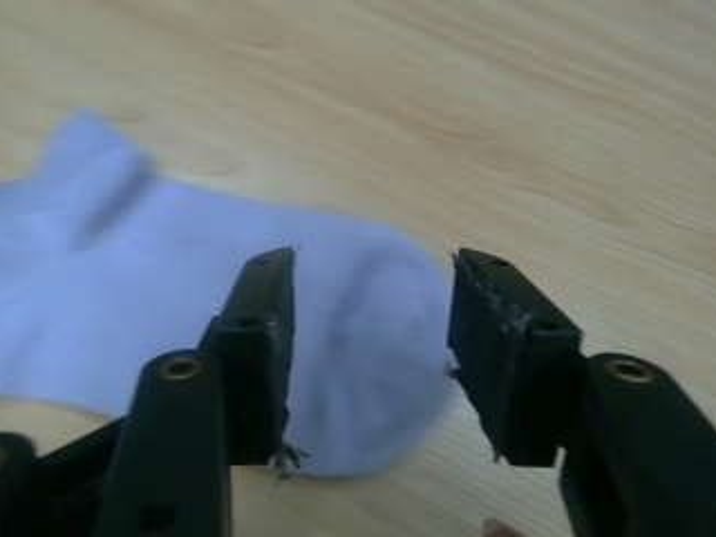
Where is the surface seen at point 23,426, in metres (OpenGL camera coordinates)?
(-0.096, -0.045, -0.132)

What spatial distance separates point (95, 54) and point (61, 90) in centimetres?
2.2

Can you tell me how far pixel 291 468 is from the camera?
14.1 centimetres

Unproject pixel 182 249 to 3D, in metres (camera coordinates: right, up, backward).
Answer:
(-0.060, 0.006, -0.163)

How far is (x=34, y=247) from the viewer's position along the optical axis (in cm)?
15.3

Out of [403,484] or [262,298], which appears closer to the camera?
[262,298]

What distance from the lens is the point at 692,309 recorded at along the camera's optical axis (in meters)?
0.191

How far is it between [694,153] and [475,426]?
0.548 ft

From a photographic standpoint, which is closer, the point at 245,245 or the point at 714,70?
the point at 245,245

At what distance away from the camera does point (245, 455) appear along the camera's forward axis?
0.256 ft

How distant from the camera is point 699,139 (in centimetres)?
23.1

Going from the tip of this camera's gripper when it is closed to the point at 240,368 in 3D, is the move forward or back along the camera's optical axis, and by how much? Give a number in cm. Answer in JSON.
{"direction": "back", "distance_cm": 3.9}

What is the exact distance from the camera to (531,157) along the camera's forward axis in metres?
0.208

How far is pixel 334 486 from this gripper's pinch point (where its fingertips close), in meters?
0.065

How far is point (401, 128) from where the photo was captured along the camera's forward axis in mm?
201

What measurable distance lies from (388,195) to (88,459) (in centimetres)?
14.4

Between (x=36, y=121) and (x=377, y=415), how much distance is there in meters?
0.161

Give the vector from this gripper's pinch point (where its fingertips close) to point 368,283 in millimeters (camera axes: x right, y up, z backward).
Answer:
(2, 1, -58)

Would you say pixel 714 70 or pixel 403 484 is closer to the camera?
pixel 403 484

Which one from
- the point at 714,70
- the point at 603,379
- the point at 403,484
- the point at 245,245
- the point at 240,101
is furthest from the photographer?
the point at 714,70

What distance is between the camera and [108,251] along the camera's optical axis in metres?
0.157

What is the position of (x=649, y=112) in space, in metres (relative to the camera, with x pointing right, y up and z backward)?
(0.134, 0.072, -0.232)

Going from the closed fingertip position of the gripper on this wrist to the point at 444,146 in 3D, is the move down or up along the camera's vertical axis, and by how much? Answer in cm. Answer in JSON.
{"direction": "up", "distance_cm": 5.6}

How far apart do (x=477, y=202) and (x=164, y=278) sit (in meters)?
0.120

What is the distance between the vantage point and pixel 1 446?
0.179 ft

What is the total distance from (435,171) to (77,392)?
14.8 centimetres

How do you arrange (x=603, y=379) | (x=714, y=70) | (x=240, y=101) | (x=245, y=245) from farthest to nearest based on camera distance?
(x=714, y=70) > (x=240, y=101) > (x=245, y=245) > (x=603, y=379)
